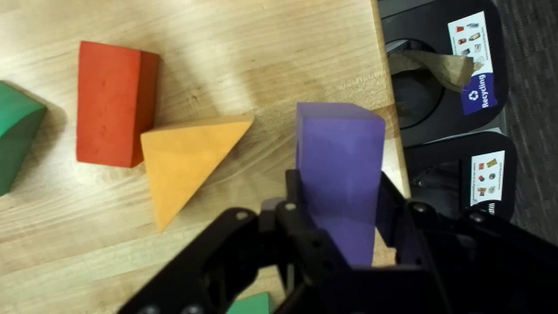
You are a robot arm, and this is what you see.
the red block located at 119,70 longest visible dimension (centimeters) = 7.5
